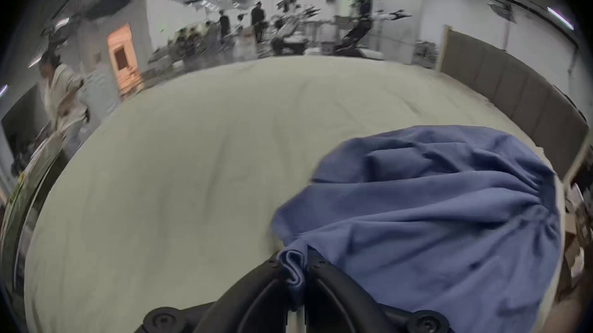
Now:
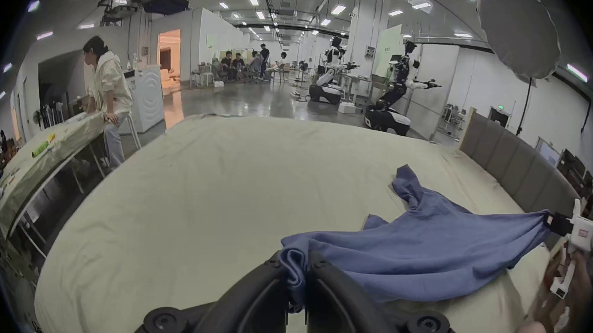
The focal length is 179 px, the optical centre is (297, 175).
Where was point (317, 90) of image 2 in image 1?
[279, 42]
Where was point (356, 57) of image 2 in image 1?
[316, 3]
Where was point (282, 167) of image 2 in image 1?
[189, 105]
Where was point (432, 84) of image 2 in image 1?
[400, 14]
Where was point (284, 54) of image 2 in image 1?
[240, 17]
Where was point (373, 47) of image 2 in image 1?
out of view
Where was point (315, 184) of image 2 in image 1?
[221, 110]
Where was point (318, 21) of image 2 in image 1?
out of view
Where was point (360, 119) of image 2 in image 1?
hidden
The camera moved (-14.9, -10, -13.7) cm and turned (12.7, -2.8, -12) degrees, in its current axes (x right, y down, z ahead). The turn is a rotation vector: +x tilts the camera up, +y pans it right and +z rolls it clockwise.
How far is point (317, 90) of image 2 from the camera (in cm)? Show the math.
In image 1: (279, 42)
Lens distortion: too large to triangulate
Estimated depth ≈ 363.2 cm
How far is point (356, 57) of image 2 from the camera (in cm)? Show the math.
In image 1: (316, 3)
Lens distortion: too large to triangulate
Estimated depth ≈ 487.6 cm
